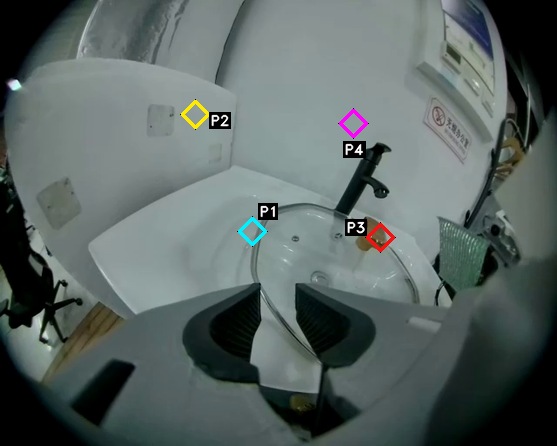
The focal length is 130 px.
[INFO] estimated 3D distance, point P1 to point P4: 39.6 cm
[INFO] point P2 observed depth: 21.6 cm
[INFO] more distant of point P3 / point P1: Point P1
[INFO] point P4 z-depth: 29.3 cm
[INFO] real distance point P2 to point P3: 41.4 cm
